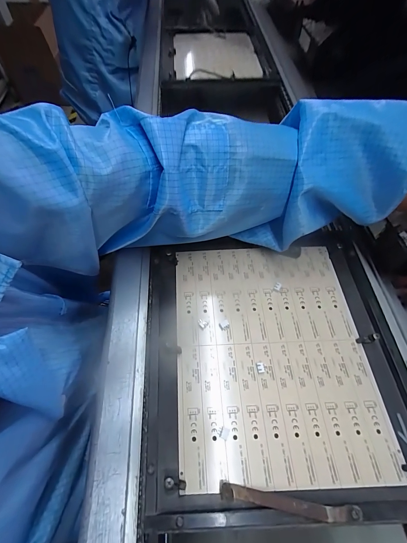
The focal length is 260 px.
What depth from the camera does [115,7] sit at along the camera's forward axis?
0.68 meters

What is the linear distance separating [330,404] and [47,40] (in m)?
2.33

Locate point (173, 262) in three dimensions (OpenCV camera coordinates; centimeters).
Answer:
(-4.2, -1.3, 35.2)

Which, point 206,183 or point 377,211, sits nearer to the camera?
point 206,183

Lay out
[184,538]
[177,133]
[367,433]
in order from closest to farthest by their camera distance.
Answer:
1. [177,133]
2. [367,433]
3. [184,538]

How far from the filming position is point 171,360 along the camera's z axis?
0.961 ft

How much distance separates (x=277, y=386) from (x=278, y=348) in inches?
1.59

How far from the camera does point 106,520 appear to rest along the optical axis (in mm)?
220

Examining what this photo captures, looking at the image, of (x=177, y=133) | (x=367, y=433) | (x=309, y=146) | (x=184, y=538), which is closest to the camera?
(x=177, y=133)

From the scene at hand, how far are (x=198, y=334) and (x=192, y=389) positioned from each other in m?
0.06

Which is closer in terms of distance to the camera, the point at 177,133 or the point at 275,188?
the point at 177,133

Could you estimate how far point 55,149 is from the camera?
0.532ft

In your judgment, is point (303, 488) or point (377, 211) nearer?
point (303, 488)

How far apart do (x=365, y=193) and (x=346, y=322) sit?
0.488 feet

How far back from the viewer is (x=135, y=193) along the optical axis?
0.22 m

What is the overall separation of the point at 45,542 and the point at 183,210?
32.5 centimetres

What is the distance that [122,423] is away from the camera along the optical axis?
0.838 ft

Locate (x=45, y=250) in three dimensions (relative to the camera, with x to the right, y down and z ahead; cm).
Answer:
(-14.5, -2.0, 22.9)

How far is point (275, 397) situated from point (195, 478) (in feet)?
0.35

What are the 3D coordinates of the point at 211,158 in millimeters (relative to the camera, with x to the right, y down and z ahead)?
(6, -102, 232)

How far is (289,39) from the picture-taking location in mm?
659

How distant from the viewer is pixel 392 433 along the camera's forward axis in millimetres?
272

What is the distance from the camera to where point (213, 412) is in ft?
0.89
